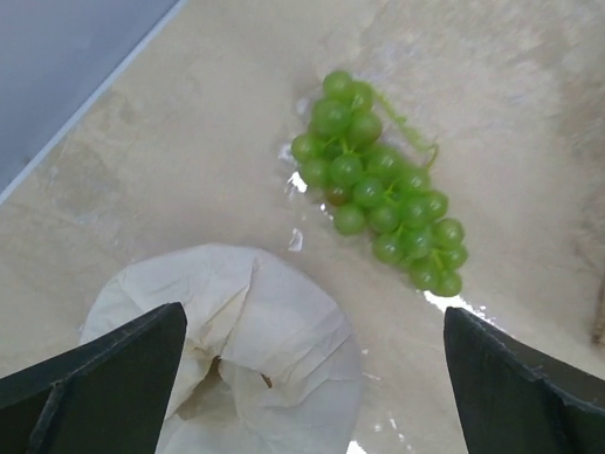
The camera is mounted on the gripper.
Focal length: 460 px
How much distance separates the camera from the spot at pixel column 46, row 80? Roughly 12.8in
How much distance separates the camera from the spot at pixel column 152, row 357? Roughly 4.9in
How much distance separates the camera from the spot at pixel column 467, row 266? Roughly 11.3in
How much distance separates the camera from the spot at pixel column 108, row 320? Roughly 7.4in
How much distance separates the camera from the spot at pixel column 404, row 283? Roughly 11.4in
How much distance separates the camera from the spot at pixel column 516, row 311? Roughly 11.1in
